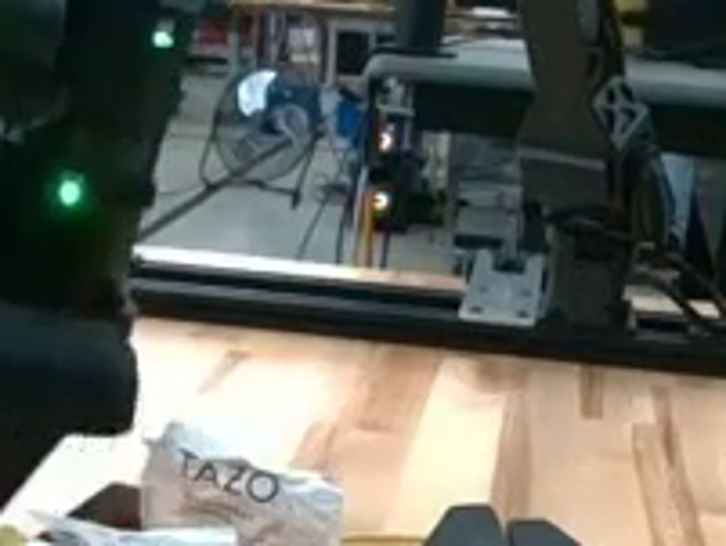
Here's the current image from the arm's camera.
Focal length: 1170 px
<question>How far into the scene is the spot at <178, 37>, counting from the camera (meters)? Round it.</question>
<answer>Approx. 0.41 meters</answer>
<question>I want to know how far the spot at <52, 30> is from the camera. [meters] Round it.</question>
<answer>Approx. 0.38 meters</answer>
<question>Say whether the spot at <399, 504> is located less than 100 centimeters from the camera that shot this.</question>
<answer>Yes</answer>
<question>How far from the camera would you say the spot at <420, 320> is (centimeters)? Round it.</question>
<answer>Approx. 102 centimeters</answer>
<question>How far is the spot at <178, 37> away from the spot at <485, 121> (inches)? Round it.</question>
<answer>Approx. 28 inches</answer>
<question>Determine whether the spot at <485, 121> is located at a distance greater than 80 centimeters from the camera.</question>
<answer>Yes</answer>
